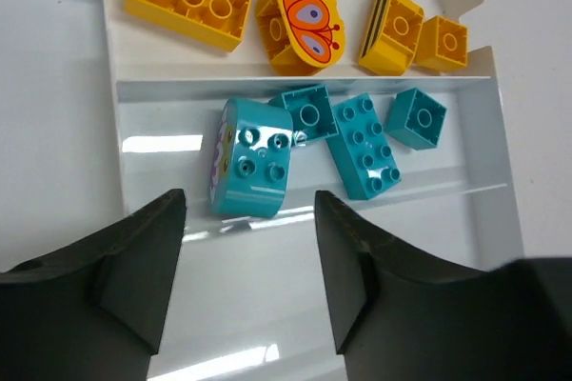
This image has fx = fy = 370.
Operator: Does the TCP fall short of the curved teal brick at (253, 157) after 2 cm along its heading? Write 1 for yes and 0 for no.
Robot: 1
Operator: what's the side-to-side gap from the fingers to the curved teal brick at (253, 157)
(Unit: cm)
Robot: Looks like 0.2 cm to the left.
